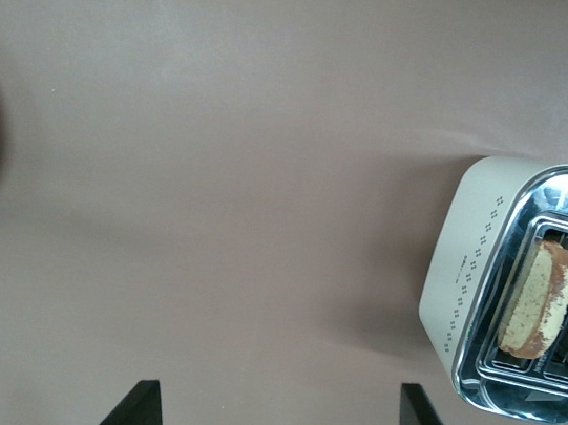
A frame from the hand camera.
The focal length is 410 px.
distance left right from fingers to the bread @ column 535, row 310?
right: 0.207 m
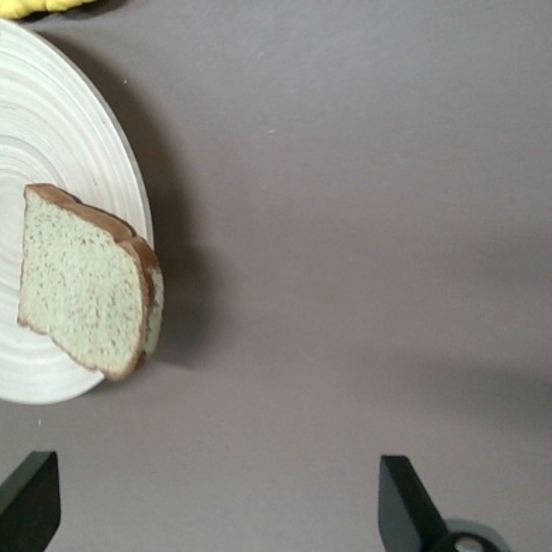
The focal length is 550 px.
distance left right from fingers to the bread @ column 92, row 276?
left: 0.103 m
